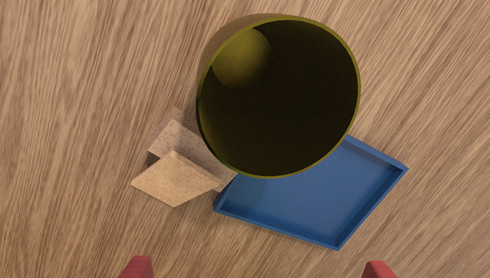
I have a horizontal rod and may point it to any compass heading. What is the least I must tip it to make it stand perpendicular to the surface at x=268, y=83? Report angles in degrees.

14°

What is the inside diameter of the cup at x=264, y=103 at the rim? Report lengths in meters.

0.08 meters

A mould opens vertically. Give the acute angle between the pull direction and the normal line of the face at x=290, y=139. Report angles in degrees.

87°

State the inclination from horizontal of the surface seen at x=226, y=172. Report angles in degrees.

0°

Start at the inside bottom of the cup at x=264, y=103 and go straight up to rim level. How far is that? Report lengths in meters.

0.11 meters

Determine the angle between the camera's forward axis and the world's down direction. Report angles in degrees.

29°

